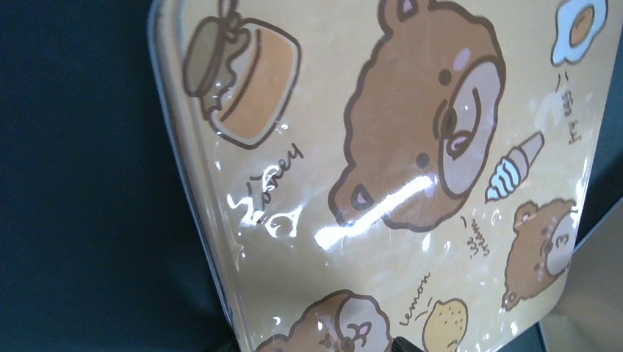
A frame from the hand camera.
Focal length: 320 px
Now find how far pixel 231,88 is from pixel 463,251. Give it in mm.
Approximately 113 mm
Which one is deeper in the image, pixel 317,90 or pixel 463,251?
Pixel 463,251
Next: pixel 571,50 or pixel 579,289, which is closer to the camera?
Pixel 571,50
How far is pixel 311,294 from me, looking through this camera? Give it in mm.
Approximately 97 mm
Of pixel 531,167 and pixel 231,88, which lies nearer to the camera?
Pixel 231,88
